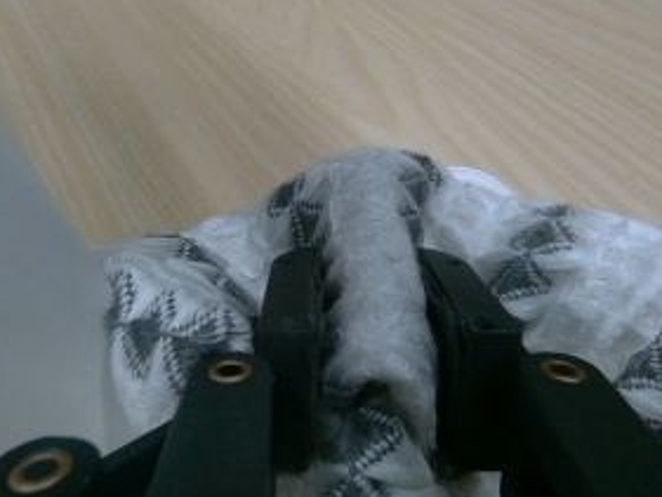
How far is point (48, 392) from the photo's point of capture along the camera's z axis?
115 millimetres

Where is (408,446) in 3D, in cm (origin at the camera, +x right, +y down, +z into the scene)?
(1.0, 2.7, 6.8)

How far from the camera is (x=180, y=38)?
0.23 metres

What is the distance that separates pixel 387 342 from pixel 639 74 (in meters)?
0.20

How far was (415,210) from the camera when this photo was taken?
0.09 m

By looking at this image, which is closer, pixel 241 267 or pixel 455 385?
pixel 455 385

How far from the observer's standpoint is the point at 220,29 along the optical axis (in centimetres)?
23.0

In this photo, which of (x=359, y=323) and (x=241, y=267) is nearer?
(x=359, y=323)

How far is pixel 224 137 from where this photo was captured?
191mm

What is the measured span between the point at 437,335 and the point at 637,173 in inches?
5.69

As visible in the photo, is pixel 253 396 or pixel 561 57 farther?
pixel 561 57

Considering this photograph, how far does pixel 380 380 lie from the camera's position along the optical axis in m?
0.07

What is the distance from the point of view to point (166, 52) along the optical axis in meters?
0.22

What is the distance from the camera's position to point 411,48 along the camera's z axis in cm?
22.2

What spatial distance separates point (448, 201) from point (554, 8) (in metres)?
0.19

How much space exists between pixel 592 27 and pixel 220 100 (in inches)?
6.62

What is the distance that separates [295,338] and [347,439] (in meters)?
0.02

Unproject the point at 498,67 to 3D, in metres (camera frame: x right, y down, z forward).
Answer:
(0.069, -0.075, 0.215)

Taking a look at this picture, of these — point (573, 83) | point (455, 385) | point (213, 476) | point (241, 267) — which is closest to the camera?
point (213, 476)

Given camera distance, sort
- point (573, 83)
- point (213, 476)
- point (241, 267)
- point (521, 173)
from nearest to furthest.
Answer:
point (213, 476) < point (241, 267) < point (521, 173) < point (573, 83)

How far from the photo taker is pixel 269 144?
18.9 cm

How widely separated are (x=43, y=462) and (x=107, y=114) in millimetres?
170

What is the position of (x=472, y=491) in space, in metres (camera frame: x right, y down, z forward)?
(0.022, 0.038, 0.079)
